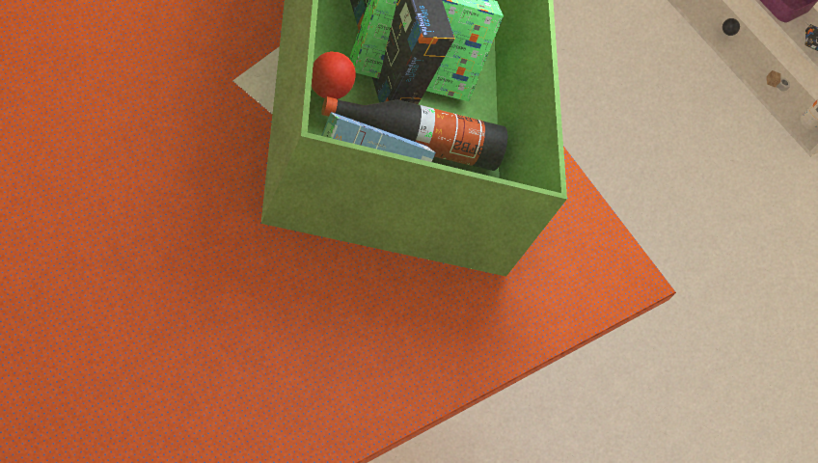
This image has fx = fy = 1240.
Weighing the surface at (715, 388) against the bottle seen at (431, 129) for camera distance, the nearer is the bottle seen at (431, 129).
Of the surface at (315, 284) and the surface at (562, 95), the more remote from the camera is the surface at (562, 95).
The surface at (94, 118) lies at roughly 1.9 m from the camera.
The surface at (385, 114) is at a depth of 2.0 m.
